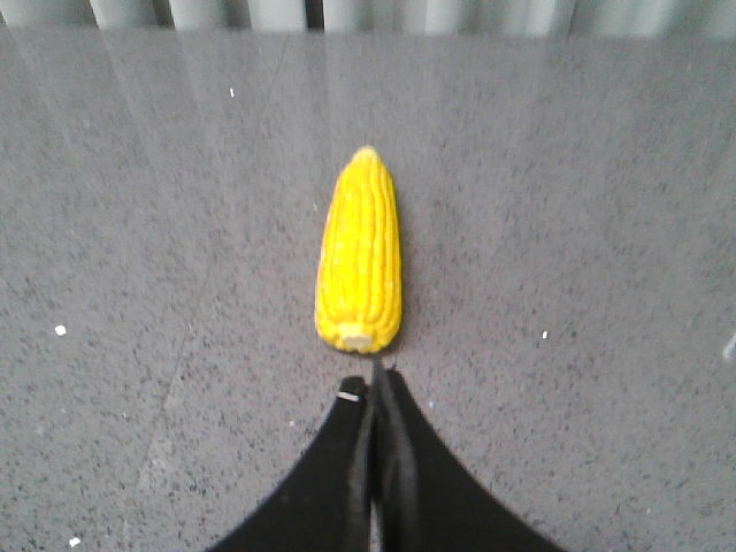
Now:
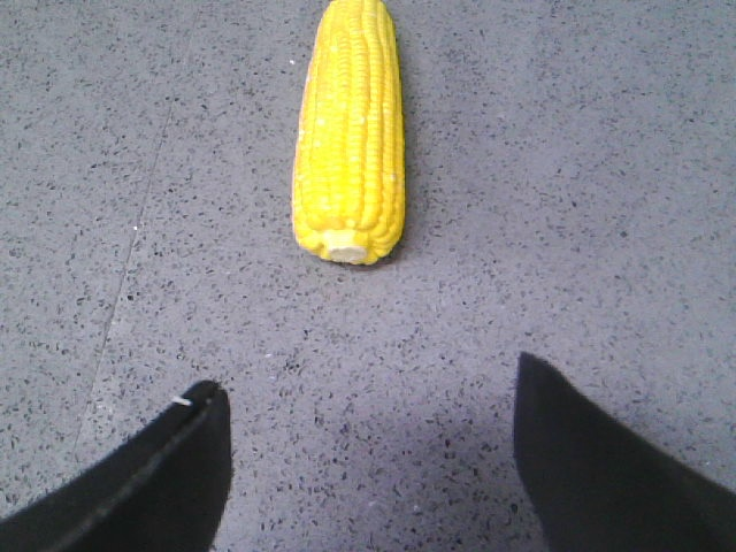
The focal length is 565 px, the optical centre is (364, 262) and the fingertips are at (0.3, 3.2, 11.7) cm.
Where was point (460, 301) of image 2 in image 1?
[446, 383]
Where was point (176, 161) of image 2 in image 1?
[223, 277]
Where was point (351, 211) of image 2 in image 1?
[361, 308]
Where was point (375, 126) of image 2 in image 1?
[379, 249]
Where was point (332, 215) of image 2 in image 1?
[347, 311]
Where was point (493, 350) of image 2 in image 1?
[473, 421]
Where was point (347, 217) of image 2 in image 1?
[358, 313]
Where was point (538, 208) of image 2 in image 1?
[506, 314]
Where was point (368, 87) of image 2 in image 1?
[374, 222]
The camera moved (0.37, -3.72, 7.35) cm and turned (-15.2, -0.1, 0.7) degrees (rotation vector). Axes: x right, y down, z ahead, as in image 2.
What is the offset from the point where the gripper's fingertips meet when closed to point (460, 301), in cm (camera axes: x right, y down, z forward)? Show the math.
Match in image 1: (446, 383)
Lens distortion: small
Corrected for the turn = (446, 383) rotated by (15.2, 0.1, -0.7) degrees = (446, 230)
Parallax in y = 230 - 301 = -71 px
Pixels from centre = 230 - 262 = -32 px
Depth = (focal length · move down - pixels from centre · move ahead) / parallax = (565 · (-3.72) - (-32) · 7.35) / (-71) = (-2101.8 - (-235.2)) / (-71) = -1866.6 / (-71) = 26.3 cm
Right of the camera = (x - centre x) · depth / focal length = (460 - 364) · 26.3 / 565 = 4.5 cm
Down from the camera = (y - centre y) · depth / focal length = (301 - 262) · 26.3 / 565 = 1.8 cm
From the fingertips = (right, down, depth) - fingertips = (4.5, 1.8, 26.3) - (0.3, 3.2, 11.7) = (4.2, -1.4, 14.6) cm
Between the fingers? no
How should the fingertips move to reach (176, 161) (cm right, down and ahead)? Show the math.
Match in image 1: (223, 277)
Lens distortion: small
Corrected for the turn = (223, 277) rotated by (15.2, 0.1, -0.7) degrees = (219, 126)
Parallax in x = 219 - 176 = 43 px
Pixels from centre = 219 - 364 = -145 px
Depth = (focal length · move right - pixels from centre · move ahead) / parallax = (565 · 0.37 - (-145) · 7.35) / 43 = (209.05 - (-1065.75)) / 43 = 1274.8 / 43 = 29.6 cm
Right of the camera = (x - centre x) · depth / focal length = (176 - 364) · 29.6 / 565 = -9.8 cm
Down from the camera = (y - centre y) · depth / focal length = (161 - 262) · 29.6 / 565 = -5.3 cm
From the fingertips = (right, down, depth) - fingertips = (-9.8, -5.3, 29.6) - (0.3, 3.2, 11.7) = (-10.1, -8.5, 17.9) cm
Between the fingers? no
